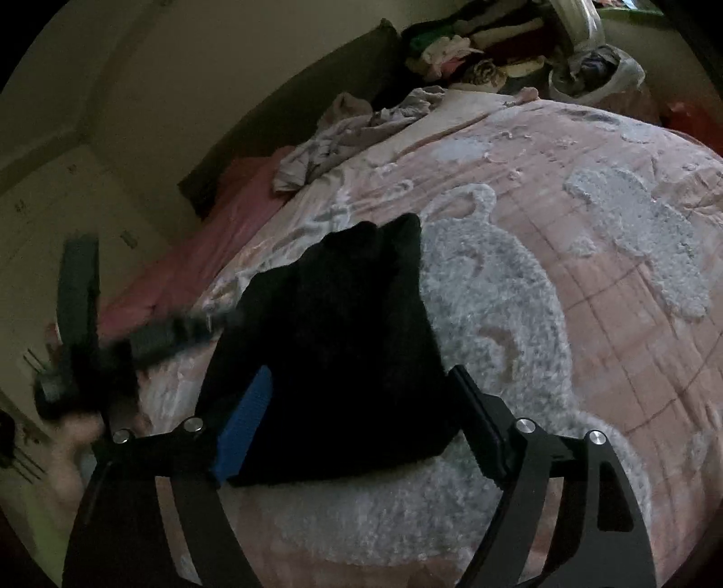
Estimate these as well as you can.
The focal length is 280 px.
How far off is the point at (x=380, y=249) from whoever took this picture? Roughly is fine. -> About 22 centimetres.
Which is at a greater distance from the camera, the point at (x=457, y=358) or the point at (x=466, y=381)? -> The point at (x=457, y=358).
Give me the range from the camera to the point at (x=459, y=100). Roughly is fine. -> About 67 centimetres.
